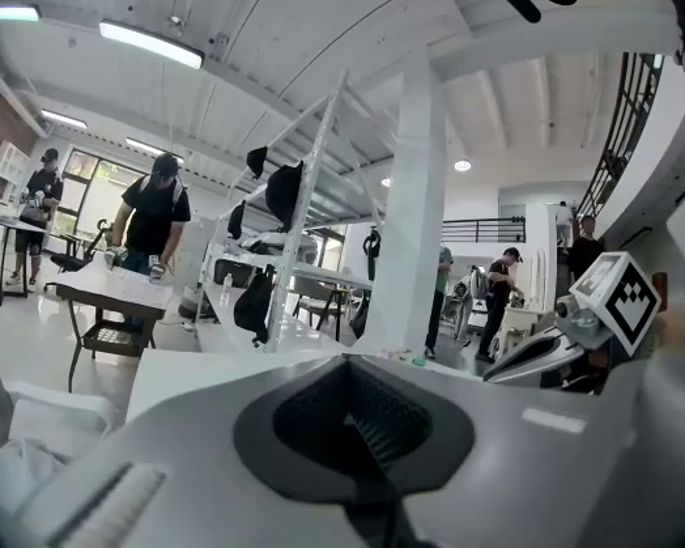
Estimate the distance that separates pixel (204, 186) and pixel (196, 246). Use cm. 143
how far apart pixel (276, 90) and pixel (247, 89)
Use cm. 33
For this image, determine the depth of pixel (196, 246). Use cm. 397
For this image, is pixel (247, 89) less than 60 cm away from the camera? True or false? False
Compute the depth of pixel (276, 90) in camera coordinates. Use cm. 163
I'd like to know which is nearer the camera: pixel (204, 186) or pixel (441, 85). pixel (441, 85)
